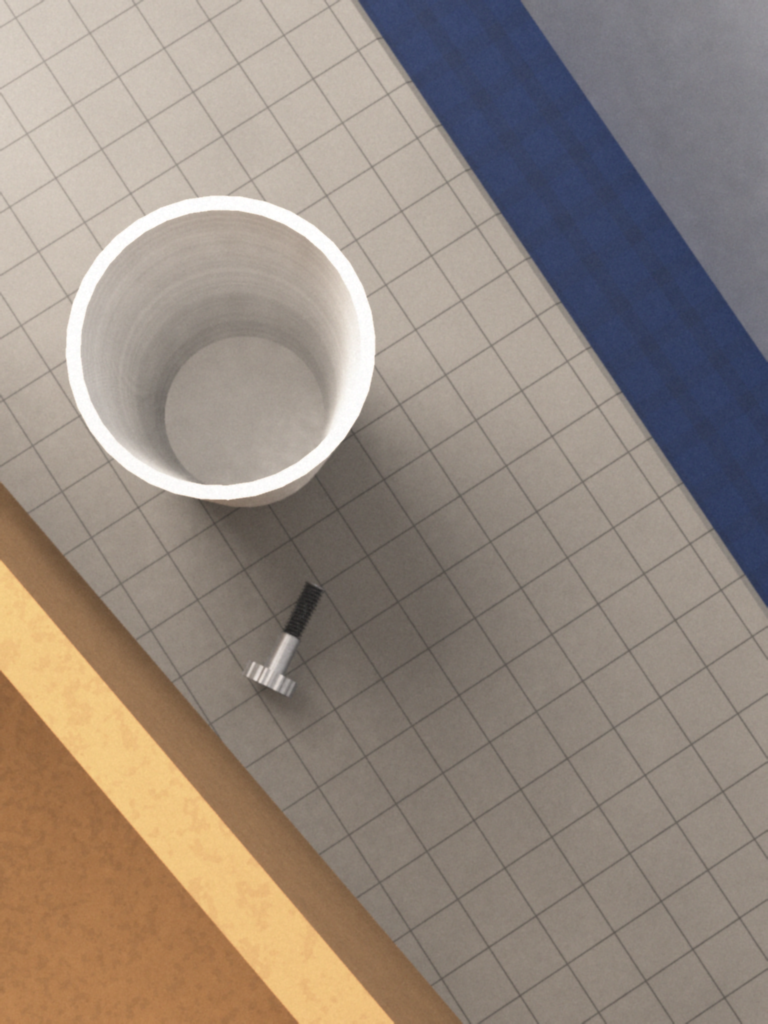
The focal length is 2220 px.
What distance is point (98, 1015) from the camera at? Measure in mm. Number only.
570
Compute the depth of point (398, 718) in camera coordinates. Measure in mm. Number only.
583
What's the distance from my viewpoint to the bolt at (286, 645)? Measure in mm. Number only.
575
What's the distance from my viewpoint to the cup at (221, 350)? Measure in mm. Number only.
591
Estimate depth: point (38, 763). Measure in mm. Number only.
578
